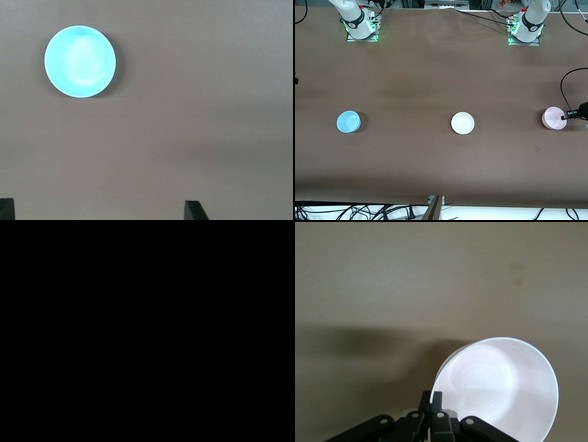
> How far away does the blue bowl seen at (x=80, y=61) sit from the point where this was shot?
51.4 cm.
> I'd like the distance from the camera to the point at (x=245, y=56).
53.0 cm.
> From where this photo was taken, how far away is the point at (x=96, y=167)?
56.7 cm.
> From where this photo was taken, how far away is the point at (x=218, y=59)?
52.9 cm.
> Can you tell how far the point at (x=88, y=76) is from the camera?
52.1 cm.
> How far is the point at (x=207, y=107) from where the picture was taken?
54.9 cm.
